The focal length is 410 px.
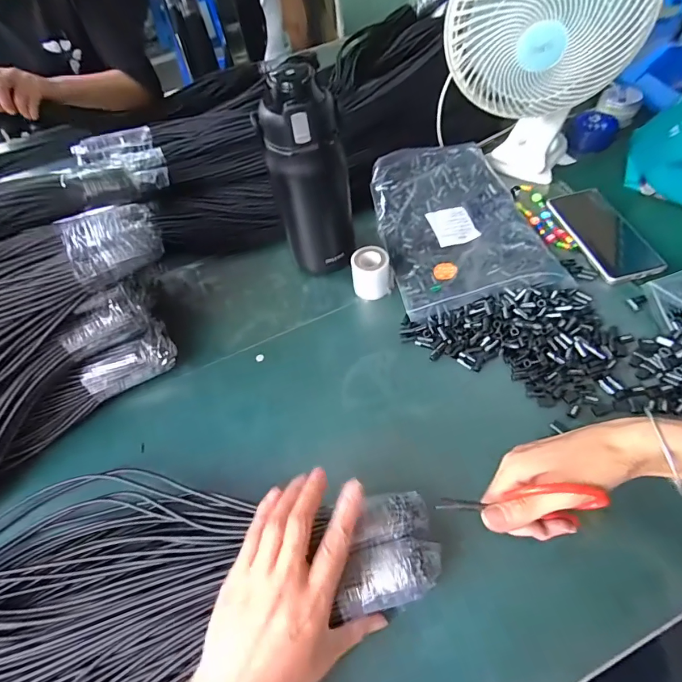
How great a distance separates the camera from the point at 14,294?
1.309 feet

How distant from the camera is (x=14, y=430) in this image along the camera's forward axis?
421 millimetres

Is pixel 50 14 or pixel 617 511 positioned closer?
pixel 617 511

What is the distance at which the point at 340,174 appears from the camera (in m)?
0.470

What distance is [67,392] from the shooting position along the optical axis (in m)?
0.446

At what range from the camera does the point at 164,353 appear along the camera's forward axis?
468 millimetres

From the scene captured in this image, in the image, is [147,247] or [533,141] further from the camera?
[533,141]

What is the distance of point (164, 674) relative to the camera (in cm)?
29.4

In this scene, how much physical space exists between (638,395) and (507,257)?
0.215 meters

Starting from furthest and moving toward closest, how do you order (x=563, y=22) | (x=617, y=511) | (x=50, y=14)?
(x=50, y=14) → (x=563, y=22) → (x=617, y=511)

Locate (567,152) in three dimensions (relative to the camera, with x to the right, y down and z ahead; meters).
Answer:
(0.375, -0.311, 0.672)

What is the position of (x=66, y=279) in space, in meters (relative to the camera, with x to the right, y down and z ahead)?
(-0.273, -0.061, 0.403)

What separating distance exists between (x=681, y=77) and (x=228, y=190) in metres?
0.788

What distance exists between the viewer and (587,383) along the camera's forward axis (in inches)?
16.79

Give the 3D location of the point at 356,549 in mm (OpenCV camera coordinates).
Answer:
(12, 165, 322)

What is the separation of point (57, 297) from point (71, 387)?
0.341 feet

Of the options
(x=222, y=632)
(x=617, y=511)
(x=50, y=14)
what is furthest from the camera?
(x=50, y=14)

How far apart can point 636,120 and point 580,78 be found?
36.7cm

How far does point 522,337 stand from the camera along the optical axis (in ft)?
1.480

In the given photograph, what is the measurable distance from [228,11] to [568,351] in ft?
3.396

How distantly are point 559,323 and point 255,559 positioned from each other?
1.281 feet

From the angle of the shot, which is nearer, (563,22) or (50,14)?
(563,22)

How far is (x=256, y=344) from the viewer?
508 mm
